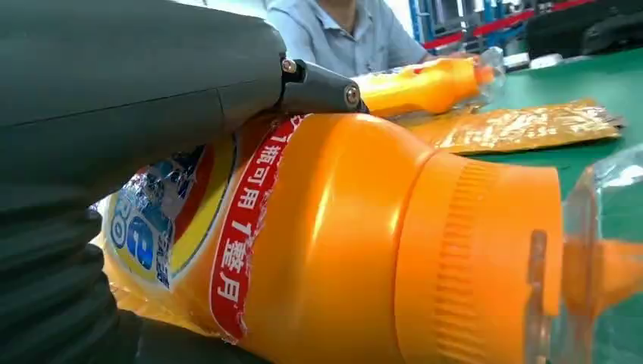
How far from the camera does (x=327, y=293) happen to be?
0.279 ft
